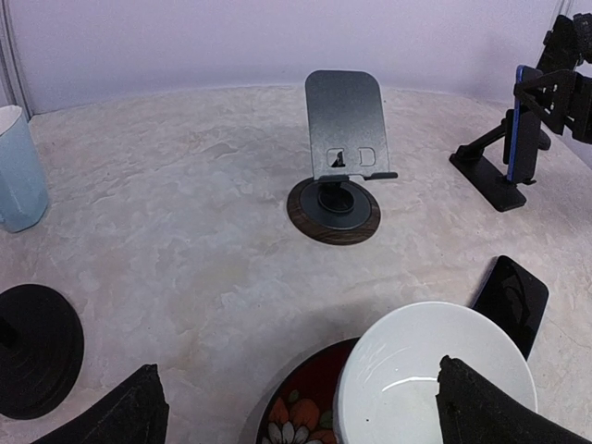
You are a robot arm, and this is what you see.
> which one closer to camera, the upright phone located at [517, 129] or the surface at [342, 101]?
The surface at [342, 101] is closer.
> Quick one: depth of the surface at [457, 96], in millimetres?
It's 632 millimetres away.
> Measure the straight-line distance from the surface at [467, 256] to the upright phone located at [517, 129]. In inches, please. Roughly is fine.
About 7 inches apart.
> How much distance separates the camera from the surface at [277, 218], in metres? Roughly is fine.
Around 0.31 metres.
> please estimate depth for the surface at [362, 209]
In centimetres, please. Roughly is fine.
32 centimetres or so.
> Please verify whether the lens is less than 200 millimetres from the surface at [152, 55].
No.
